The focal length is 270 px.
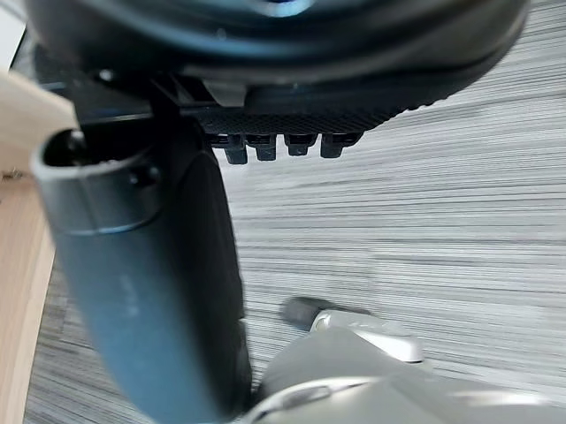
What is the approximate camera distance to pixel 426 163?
567 mm

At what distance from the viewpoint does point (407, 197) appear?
0.57 m

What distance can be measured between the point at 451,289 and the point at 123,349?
0.57m

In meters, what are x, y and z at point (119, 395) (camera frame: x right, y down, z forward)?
(-0.449, 0.486, 0.716)

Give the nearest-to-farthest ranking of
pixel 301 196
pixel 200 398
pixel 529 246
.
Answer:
pixel 200 398 → pixel 529 246 → pixel 301 196

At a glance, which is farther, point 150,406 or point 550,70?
point 550,70

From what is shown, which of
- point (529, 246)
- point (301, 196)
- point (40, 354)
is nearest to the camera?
point (529, 246)

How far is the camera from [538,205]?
18.92 inches

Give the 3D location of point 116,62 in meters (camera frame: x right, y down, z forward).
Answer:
(-0.027, -0.024, 0.043)

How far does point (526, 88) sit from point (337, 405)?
0.71 meters

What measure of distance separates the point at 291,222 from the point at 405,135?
12.78 inches

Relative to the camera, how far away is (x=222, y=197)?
62 mm

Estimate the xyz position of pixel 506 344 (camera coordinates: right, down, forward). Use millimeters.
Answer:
(375, 224, 454)

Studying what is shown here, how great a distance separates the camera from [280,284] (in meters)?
0.63

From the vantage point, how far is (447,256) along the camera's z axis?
516 mm

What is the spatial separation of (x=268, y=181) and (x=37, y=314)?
35.36 inches

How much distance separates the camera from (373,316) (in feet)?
1.78

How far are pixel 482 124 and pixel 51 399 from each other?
140.0cm

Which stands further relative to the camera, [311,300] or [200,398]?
[311,300]

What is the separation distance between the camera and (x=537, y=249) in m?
0.47

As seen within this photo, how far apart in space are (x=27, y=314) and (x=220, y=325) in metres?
1.19

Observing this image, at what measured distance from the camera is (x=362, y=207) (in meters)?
0.60

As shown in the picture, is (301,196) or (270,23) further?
(301,196)
